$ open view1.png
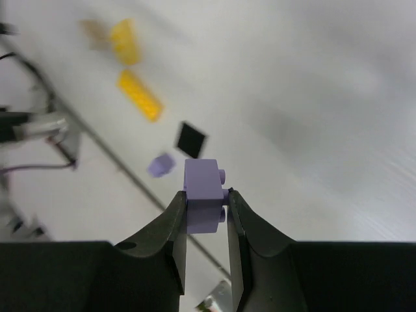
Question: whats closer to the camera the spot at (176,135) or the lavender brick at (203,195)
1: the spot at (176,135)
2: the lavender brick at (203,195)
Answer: 2

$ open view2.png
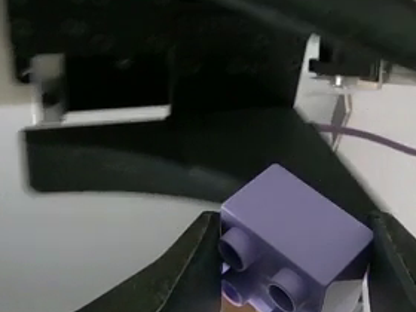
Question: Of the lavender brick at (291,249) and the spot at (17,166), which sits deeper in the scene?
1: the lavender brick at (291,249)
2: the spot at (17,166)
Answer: 2

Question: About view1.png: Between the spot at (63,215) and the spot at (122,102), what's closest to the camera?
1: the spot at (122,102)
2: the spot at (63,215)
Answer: 1

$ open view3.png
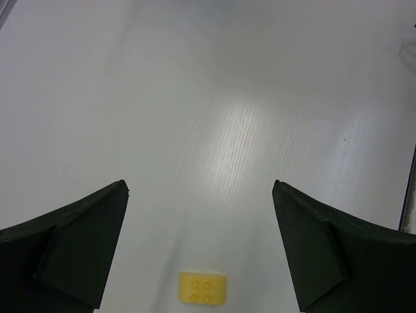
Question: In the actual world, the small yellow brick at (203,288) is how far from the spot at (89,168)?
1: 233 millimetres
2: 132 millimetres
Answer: 1

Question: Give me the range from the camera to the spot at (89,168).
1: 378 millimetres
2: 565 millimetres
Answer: 1

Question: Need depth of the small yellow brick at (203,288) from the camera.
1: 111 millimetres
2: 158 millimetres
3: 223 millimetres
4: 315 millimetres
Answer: 4

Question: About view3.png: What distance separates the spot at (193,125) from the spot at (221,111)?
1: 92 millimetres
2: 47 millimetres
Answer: 2

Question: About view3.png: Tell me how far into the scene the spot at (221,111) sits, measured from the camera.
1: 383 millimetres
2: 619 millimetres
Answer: 1

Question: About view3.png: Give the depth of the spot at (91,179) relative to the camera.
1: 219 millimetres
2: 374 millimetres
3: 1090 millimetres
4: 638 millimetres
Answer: 2

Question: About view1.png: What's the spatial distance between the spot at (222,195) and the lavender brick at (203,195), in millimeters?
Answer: 10 millimetres

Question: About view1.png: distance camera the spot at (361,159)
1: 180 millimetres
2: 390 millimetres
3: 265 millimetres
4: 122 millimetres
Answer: 3

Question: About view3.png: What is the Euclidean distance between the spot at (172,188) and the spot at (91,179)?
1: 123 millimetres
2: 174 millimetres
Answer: 1

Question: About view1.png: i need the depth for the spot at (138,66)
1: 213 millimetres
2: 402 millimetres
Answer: 2

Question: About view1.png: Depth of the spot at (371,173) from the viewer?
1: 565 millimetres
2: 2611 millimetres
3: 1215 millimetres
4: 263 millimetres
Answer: 4

